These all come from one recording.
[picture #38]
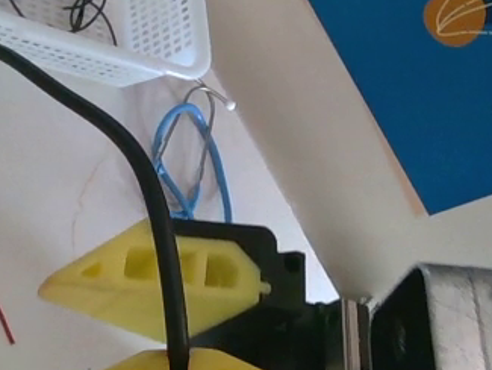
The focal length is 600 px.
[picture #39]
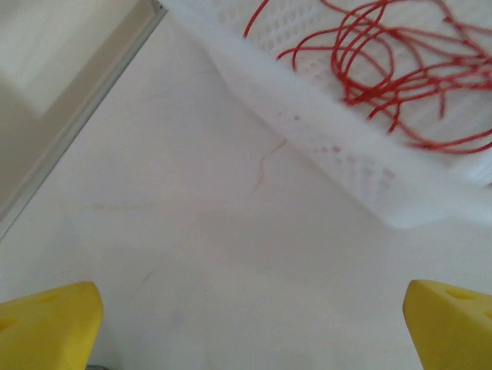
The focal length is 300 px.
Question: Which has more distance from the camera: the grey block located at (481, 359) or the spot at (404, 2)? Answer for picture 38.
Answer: The spot at (404, 2) is the farther one.

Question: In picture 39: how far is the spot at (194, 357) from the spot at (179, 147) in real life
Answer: Straight line: 15.8 centimeters.

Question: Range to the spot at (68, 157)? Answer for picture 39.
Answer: Approximately 26.9 centimeters.

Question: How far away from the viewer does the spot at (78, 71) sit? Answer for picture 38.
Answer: Close to 57.5 centimeters.

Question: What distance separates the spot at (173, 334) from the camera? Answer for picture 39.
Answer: It's roughly 17.9 centimeters from the lens.

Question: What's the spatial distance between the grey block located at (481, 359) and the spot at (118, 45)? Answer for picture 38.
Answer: Roughly 58.3 centimeters in a straight line.

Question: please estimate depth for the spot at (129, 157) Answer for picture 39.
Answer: The depth is 25.9 centimeters.

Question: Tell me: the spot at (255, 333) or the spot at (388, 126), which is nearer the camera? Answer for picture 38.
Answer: The spot at (255, 333) sits closer.

